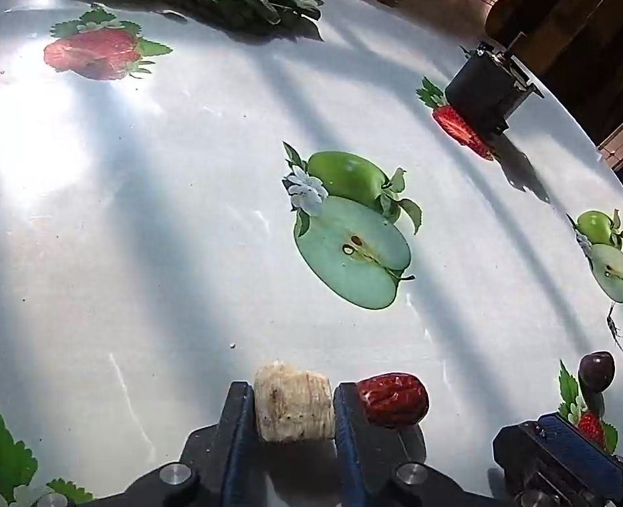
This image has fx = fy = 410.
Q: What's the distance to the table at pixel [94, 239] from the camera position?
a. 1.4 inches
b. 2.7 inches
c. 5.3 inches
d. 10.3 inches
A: c
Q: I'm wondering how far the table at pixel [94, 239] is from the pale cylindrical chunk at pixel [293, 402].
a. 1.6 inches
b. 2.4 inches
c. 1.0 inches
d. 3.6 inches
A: d
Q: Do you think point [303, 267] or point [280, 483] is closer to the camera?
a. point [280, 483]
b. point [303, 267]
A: a
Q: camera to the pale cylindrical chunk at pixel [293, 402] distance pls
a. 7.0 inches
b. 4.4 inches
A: b
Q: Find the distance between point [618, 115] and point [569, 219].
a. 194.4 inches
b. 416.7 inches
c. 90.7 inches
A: c
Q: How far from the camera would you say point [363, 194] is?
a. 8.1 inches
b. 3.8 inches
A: a
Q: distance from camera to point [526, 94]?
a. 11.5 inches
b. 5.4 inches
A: a
